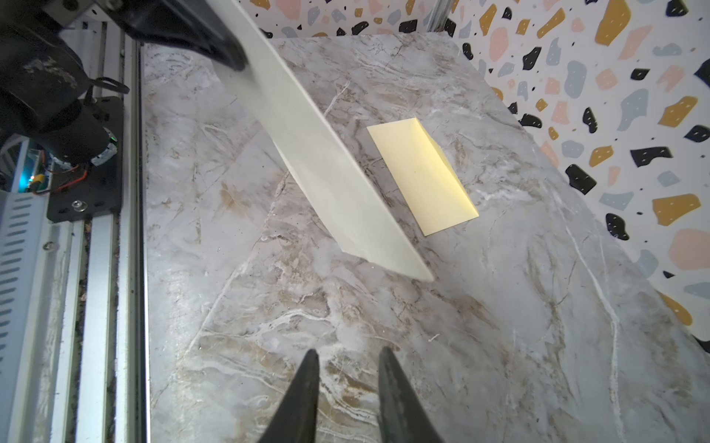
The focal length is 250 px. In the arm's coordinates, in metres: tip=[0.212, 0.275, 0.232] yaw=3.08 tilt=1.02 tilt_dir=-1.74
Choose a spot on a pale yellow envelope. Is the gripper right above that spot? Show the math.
Pale yellow envelope: at (430, 185)
Going straight down, the gripper lands at: (314, 374)
Offset right in the image ≈ 0.178 m
Offset up in the image ≈ 0.259 m
Image right, in the arm's axes = (cos(yaw), sin(yaw)) = (cos(3.08), sin(3.08)) = (-0.998, 0.062)
Image up, in the arm's axes = (-sin(yaw), cos(yaw)) = (-0.062, -0.998)
Move = offset right * image right + offset up * image up = 0.178 * (-0.998, 0.062) + 0.259 * (-0.062, -0.998) = (-0.194, -0.247) m
Target = tip + move = (0.212, 0.275) + (-0.194, -0.247) = (0.018, 0.028) m
Length of the move = sqrt((-0.194)^2 + (-0.247)^2) = 0.314 m
Lined up (within 0.02 m)? 0.314 >= 0.02, so no
